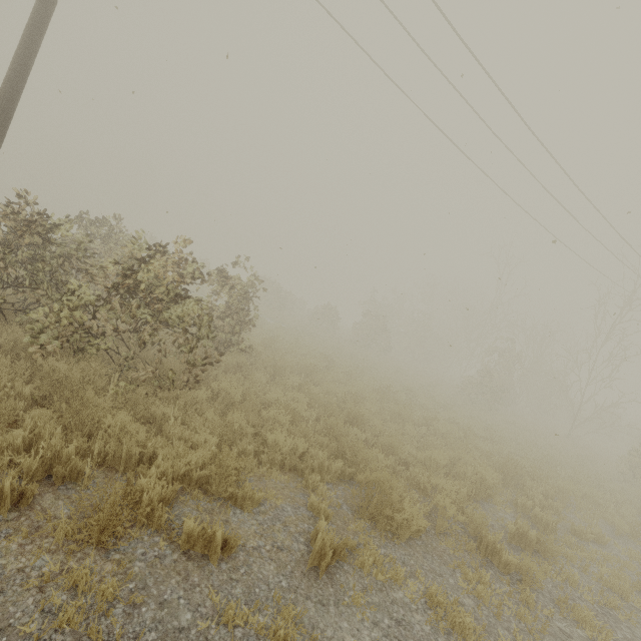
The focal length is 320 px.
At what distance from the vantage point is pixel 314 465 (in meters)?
5.46

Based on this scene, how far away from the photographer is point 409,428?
9.41 metres

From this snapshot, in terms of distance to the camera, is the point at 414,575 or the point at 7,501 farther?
the point at 414,575

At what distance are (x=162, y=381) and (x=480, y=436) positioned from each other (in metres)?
11.7

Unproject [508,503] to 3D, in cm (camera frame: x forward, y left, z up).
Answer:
(752, -441, -429)

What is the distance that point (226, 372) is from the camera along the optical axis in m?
8.71

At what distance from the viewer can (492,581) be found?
444 centimetres

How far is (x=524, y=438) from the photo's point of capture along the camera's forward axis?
14.6 m

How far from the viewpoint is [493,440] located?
40.5ft

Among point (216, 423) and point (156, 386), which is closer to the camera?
point (216, 423)

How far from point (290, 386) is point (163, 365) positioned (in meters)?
4.21

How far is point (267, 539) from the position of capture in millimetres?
3740

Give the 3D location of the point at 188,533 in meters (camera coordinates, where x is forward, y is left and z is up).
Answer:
(3.20, 1.32, -2.13)

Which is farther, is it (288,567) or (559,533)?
(559,533)

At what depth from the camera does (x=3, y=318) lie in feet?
19.9

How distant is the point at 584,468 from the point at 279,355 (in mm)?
12878

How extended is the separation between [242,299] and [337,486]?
592cm

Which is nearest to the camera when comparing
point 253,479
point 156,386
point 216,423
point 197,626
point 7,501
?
point 197,626

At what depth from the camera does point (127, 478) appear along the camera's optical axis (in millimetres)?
3543

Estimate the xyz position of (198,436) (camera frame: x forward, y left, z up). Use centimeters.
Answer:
(489, 186, -177)

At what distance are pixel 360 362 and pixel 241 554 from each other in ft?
49.8

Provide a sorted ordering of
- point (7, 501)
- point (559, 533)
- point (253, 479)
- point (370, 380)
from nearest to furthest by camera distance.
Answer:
1. point (7, 501)
2. point (253, 479)
3. point (559, 533)
4. point (370, 380)

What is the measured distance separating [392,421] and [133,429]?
7.84m
